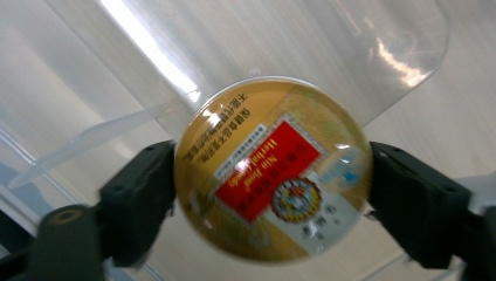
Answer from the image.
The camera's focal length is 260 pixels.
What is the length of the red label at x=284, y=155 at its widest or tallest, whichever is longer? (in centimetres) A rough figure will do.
3 centimetres.
